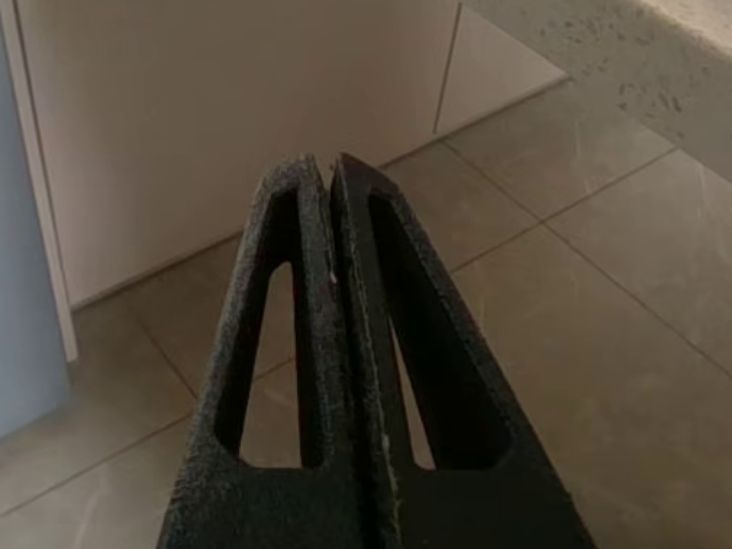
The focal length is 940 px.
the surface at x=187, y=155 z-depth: 104.9 cm.
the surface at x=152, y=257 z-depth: 112.8 cm.
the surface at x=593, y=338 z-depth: 124.7 cm.
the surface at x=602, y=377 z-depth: 120.8 cm.
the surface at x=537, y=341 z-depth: 123.7 cm.
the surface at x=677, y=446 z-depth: 115.2 cm.
